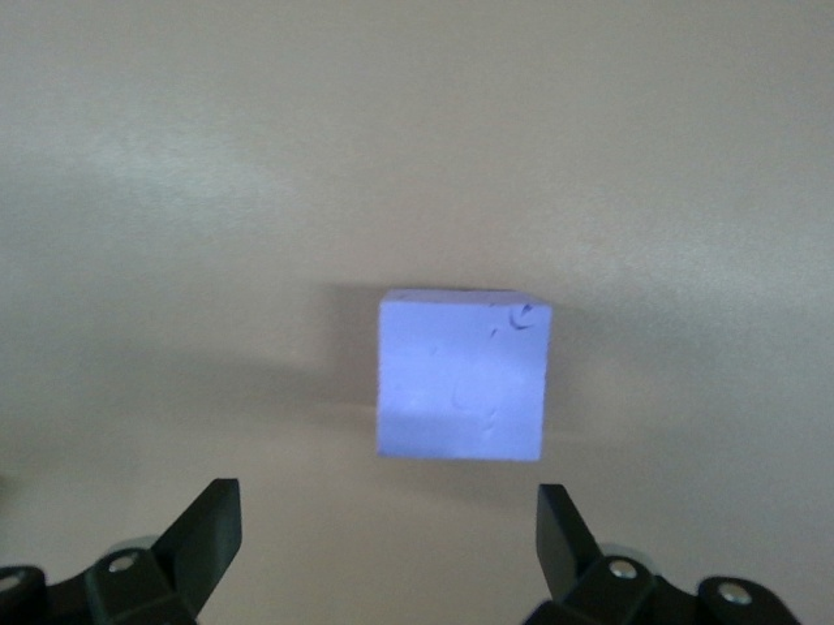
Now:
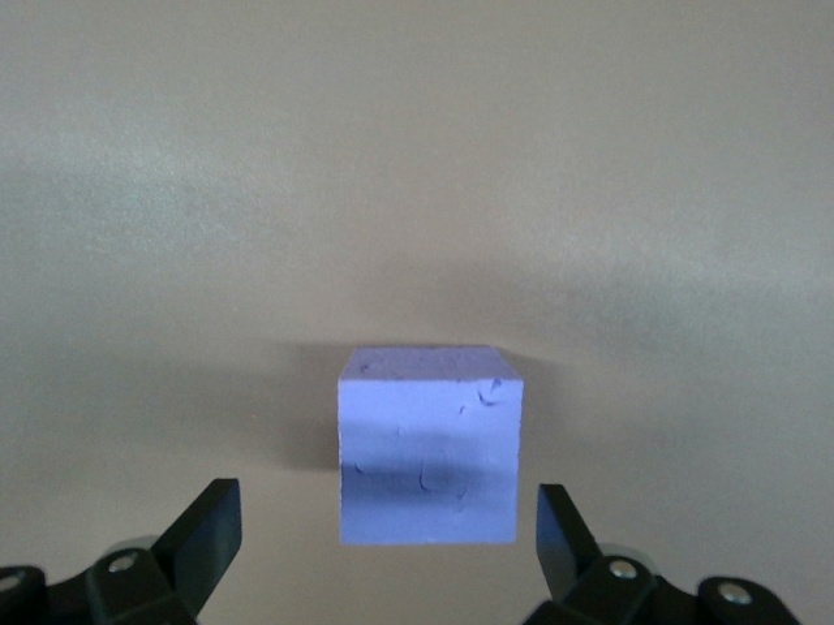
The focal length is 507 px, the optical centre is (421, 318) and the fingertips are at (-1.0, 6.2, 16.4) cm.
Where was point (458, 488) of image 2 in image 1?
[488, 407]
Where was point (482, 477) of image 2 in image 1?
[511, 397]
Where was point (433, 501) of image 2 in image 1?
[464, 419]
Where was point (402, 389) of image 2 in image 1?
[437, 311]
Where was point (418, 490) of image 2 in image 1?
[451, 407]
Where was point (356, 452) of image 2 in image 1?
[394, 369]
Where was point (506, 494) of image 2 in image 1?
[533, 413]
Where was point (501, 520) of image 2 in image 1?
[528, 438]
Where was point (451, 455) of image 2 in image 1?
[482, 375]
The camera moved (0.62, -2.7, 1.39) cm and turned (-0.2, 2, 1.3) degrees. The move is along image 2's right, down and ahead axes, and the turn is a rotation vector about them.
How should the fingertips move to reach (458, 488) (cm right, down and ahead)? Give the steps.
Same point in image 1: (488, 407)
Lens distortion: small
Corrected for the turn = (488, 407) rotated by (0.2, -2, -1.3) degrees = (472, 403)
Parallax in y = 403 − 488 = -85 px
Pixels from centre = 403 − 318 = 85 px
Depth = (focal length × move down − pixels from centre × move ahead) ÷ parallax = (507 × (-2.7) − 85 × 1.39) ÷ (-85) = (-1368.9 − 118.15) ÷ (-85) = -1487.05 ÷ (-85) = 17.5 cm
Right of the camera = (x − centre x) × depth ÷ focal length = (458 − 421) × 17.5 ÷ 507 = 1.3 cm
Down from the camera = (y − centre y) × depth ÷ focal length = (488 − 318) × 17.5 ÷ 507 = 5.9 cm
From the fingertips = (right, down, depth) − fingertips = (1.3, 5.9, 17.5) − (-1.0, 6.2, 16.4) = (2.3, -0.3, 1.1) cm
Between the fingers? maybe
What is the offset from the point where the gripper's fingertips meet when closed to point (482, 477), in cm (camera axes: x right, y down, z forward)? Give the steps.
Same point in image 1: (511, 397)
Lens distortion: small
Corrected for the turn = (511, 397) rotated by (0.2, -2, -1.3) degrees = (495, 393)
Parallax in y = 393 − 477 = -84 px
Pixels from centre = 393 − 318 = 75 px
Depth = (focal length × move down − pixels from centre × move ahead) ÷ parallax = (507 × (-2.7) − 75 × 1.39) ÷ (-84) = (-1368.9 − 104.25) ÷ (-84) = -1473.15 ÷ (-84) = 17.5 cm
Right of the camera = (x − centre x) × depth ÷ focal length = (482 − 421) × 17.5 ÷ 507 = 2.1 cm
Down from the camera = (y − centre y) × depth ÷ focal length = (477 − 318) × 17.5 ÷ 507 = 5.5 cm
From the fingertips = (right, down, depth) − fingertips = (2.1, 5.5, 17.5) − (-1.0, 6.2, 16.4) = (3.1, -0.7, 1.1) cm
Between the fingers? maybe
